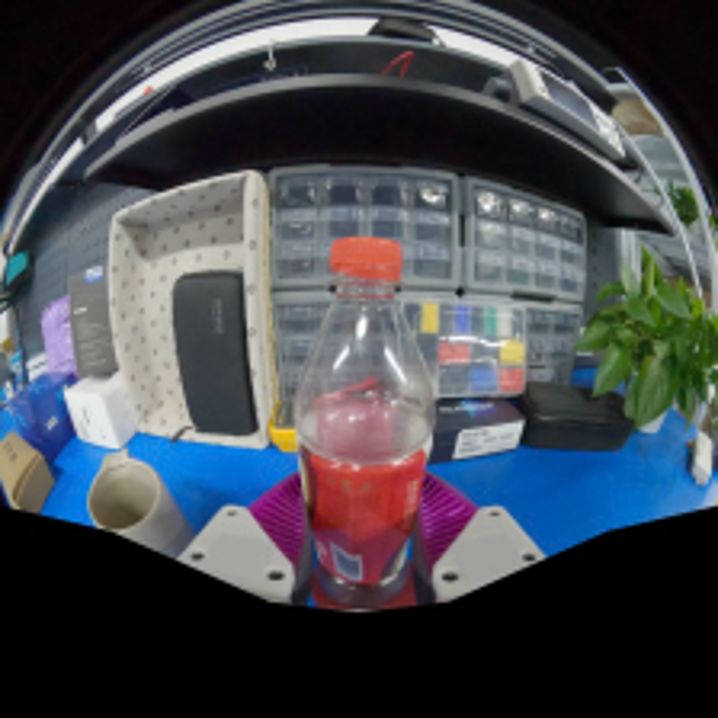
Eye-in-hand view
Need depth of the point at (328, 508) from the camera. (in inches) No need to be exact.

4 inches

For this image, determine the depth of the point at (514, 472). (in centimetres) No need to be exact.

29 centimetres

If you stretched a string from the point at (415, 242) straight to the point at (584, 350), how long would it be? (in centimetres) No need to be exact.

33 centimetres

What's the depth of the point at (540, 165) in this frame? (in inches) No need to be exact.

12 inches

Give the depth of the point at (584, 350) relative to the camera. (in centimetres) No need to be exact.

34 centimetres

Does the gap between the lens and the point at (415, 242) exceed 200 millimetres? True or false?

True

